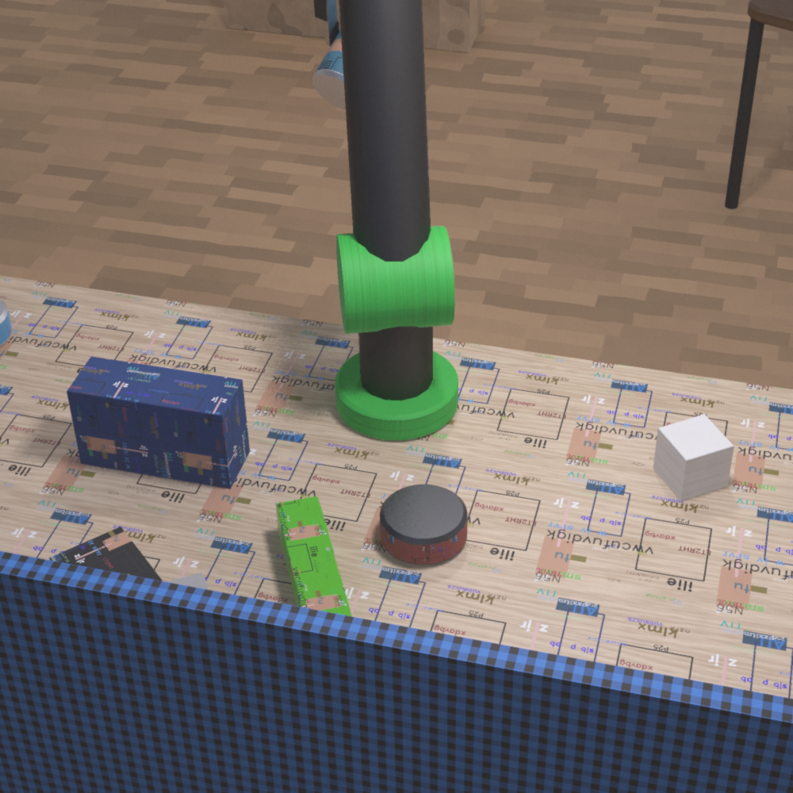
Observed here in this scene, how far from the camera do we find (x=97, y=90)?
3.699m

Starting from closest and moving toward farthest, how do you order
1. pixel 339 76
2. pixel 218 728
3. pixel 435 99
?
pixel 218 728, pixel 339 76, pixel 435 99

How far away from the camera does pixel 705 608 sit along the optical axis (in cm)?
138.6

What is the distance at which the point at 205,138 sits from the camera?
11.489ft

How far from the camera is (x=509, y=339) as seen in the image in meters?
2.865

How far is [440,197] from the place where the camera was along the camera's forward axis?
10.747 ft

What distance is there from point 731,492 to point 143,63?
267.5 centimetres

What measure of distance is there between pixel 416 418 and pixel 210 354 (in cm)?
28.3

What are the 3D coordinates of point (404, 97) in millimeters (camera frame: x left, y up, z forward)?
(-8, 284, 1417)

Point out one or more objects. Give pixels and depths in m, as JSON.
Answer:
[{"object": "box", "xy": [159, 421], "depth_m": 1.491}]

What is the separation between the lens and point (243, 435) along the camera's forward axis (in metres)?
1.539

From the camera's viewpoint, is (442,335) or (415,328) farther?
(442,335)

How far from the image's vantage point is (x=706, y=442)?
4.875ft

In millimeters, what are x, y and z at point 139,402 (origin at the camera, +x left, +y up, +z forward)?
(255, -6, 1483)

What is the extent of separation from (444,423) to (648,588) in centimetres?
30.3

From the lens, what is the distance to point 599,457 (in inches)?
61.21

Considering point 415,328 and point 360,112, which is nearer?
point 360,112

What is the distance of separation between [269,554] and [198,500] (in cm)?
11.0
